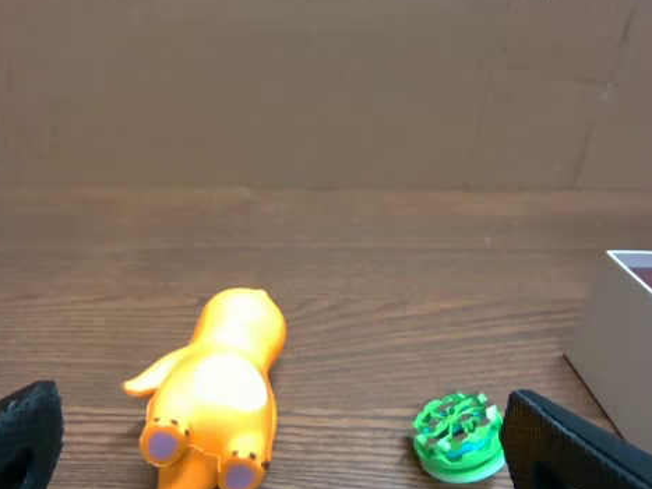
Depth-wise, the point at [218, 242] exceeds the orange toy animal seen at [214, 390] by 26 centimetres.
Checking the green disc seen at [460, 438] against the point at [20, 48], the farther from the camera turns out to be the point at [20, 48].
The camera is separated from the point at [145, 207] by 54 centimetres.
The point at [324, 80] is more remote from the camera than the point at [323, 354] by 20 centimetres.
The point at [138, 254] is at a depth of 45 centimetres.
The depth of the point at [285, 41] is 51 centimetres.
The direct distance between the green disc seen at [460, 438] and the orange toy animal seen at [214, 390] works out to 13 centimetres.
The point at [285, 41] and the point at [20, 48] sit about 31 centimetres from each other.
